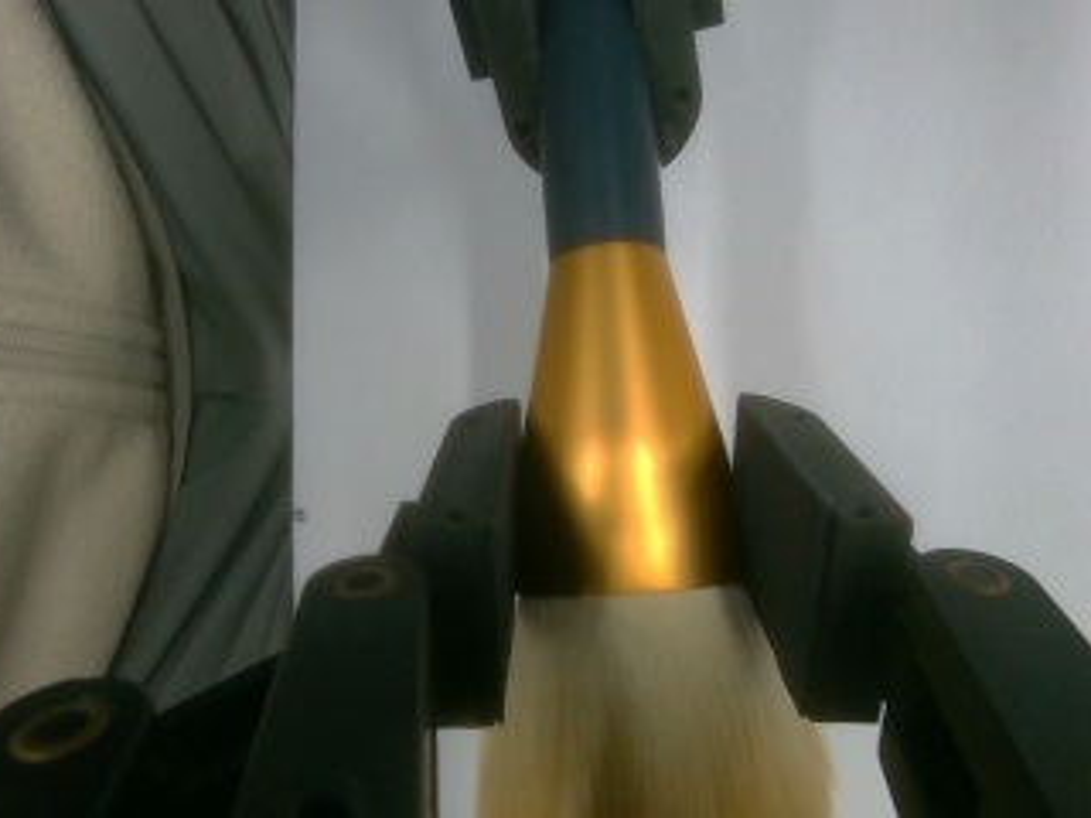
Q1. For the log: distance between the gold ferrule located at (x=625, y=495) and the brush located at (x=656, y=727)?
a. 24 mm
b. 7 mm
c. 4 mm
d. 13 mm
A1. a

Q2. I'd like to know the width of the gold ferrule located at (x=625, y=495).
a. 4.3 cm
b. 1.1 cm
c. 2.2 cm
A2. c

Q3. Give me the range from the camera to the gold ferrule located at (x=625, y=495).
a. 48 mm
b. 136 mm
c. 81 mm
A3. c

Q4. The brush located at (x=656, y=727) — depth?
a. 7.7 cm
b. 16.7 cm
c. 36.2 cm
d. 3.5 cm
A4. a

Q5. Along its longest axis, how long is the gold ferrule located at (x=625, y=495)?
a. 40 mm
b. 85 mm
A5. a

